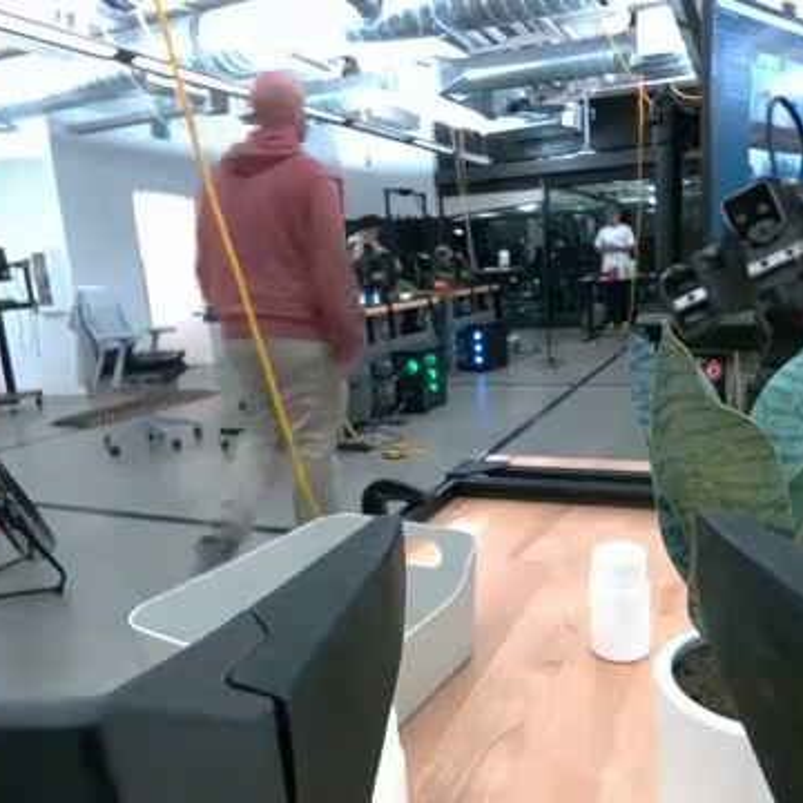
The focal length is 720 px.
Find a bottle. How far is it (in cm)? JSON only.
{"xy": [621, 616], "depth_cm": 47.8}
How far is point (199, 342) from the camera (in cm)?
530.7
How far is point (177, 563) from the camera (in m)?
2.806
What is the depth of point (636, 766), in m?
0.378
